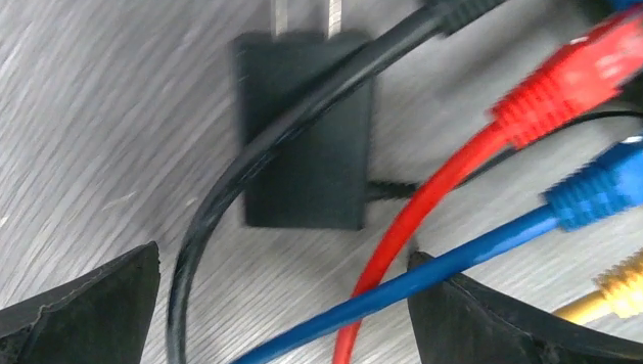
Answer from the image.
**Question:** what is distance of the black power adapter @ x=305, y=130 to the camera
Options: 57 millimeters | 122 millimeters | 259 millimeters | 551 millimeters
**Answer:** 122 millimeters

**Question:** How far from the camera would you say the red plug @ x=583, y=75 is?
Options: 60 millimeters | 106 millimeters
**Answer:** 106 millimeters

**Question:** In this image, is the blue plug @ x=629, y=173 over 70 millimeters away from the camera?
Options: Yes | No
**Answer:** Yes

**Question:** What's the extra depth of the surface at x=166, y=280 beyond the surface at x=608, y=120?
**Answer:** 23 millimeters

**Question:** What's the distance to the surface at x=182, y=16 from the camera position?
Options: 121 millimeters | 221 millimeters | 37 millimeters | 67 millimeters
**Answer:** 121 millimeters

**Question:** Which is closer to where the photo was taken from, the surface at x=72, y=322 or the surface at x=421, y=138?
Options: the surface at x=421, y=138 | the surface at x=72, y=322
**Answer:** the surface at x=72, y=322

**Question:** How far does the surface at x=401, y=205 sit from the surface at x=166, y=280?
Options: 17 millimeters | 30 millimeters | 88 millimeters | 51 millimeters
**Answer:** 88 millimeters

